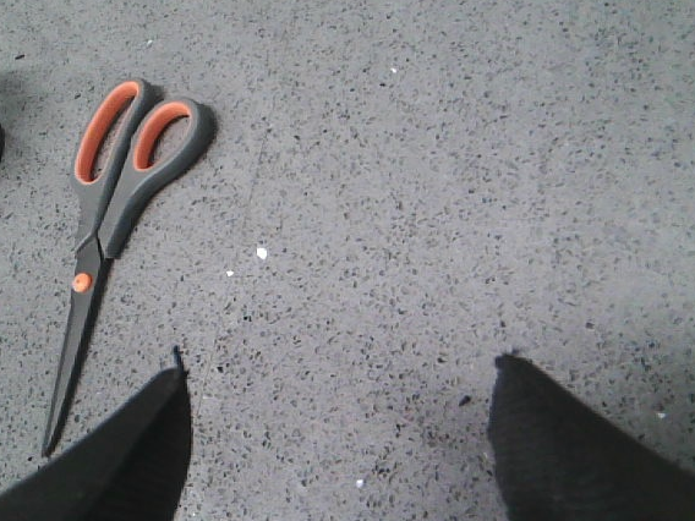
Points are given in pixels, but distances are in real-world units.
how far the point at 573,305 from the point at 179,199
0.196 metres.
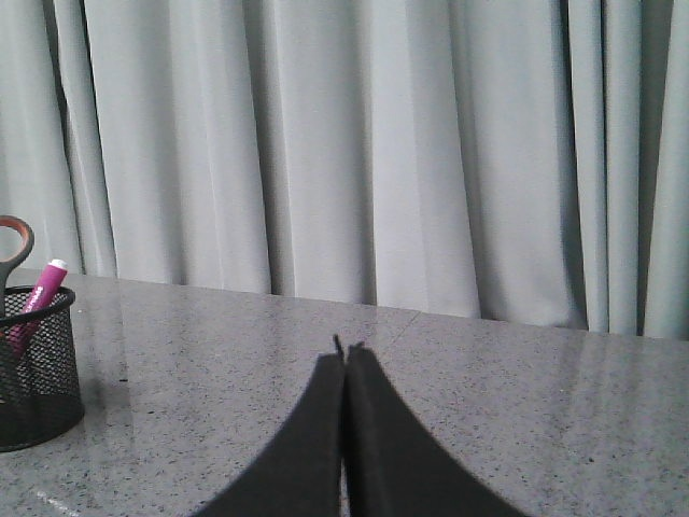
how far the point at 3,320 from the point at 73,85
0.541 metres.
